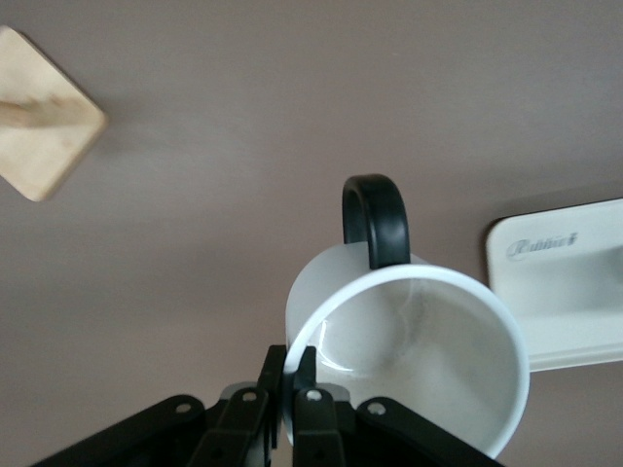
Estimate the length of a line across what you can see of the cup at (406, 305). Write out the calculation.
Real size ≈ 10.3 cm
Edge pixels: (301, 270), (525, 346)
Size in pixels = √((525 - 301)² + (346 - 270)²) = 237 px
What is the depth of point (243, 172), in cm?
49.5
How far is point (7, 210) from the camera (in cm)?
52.2
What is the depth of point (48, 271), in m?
0.536
